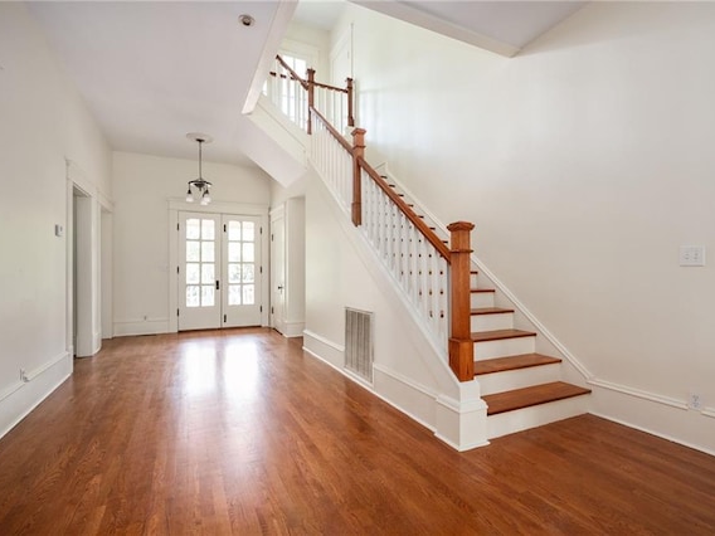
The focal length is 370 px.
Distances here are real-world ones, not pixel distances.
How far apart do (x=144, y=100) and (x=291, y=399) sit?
3.78 metres

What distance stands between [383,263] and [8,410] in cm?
291

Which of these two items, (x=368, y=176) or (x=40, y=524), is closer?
(x=40, y=524)

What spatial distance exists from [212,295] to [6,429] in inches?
174

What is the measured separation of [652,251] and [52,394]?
16.2 ft

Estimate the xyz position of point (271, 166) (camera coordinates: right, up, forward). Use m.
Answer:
(-1.28, 1.52, 5.58)

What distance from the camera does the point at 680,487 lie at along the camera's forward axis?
179 centimetres

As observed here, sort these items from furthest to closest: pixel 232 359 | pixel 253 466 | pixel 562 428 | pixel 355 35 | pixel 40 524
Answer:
pixel 355 35 → pixel 232 359 → pixel 562 428 → pixel 253 466 → pixel 40 524

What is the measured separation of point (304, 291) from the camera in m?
6.16

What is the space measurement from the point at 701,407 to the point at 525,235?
1.65 meters

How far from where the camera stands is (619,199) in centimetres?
254

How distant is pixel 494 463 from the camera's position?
207 centimetres

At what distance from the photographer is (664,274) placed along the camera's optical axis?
2325mm

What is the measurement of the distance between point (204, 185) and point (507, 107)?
15.2 feet

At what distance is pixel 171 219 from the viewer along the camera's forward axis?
22.0 feet

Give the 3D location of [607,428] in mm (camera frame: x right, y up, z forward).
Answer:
(1707, -1094, 2472)

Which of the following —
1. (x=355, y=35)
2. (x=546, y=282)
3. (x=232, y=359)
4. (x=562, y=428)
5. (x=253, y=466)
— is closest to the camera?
(x=253, y=466)

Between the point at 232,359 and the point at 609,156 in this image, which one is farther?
the point at 232,359

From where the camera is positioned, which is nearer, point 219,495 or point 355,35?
point 219,495

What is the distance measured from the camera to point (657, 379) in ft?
7.75

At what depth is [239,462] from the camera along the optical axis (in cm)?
214

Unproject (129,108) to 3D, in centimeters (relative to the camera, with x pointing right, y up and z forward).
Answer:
(-279, 195, 461)

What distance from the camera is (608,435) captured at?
7.76ft
